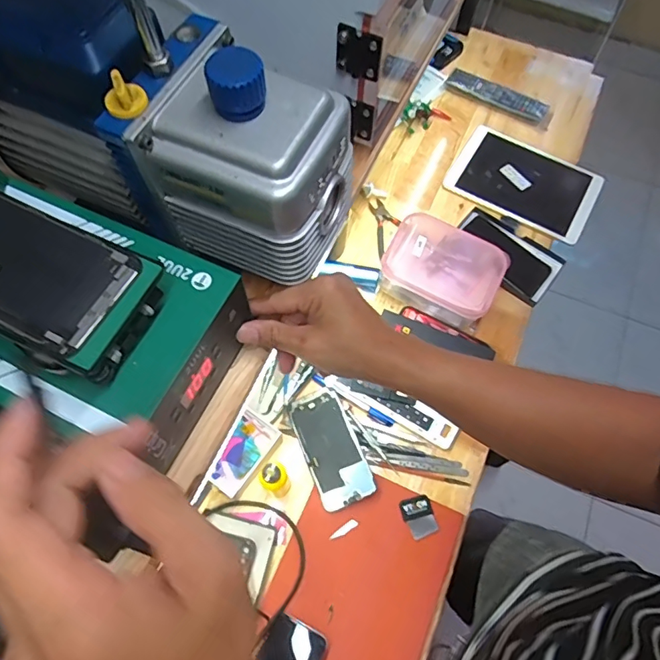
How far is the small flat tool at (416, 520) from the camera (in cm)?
64.7
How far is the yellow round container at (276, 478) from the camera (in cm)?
62.6
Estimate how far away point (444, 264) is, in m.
0.736
